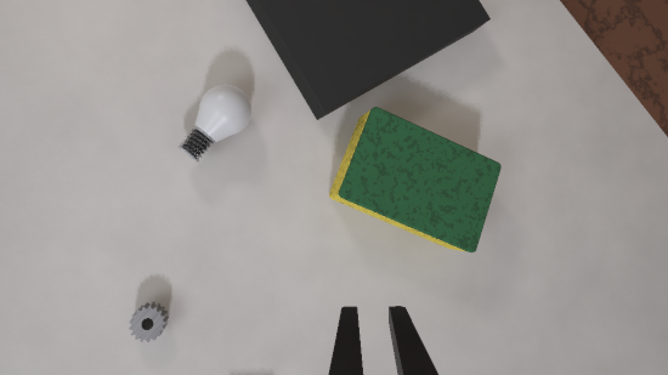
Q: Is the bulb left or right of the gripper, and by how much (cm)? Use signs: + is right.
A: -8.1
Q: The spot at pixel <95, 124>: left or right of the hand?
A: left
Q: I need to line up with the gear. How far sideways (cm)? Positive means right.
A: -12.1
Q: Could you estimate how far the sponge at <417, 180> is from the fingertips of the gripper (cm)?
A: 17.7
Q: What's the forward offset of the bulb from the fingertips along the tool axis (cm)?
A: 16.5
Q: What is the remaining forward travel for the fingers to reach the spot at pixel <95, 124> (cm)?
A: 17.6
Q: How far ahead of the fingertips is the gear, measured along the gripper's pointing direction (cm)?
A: 12.4
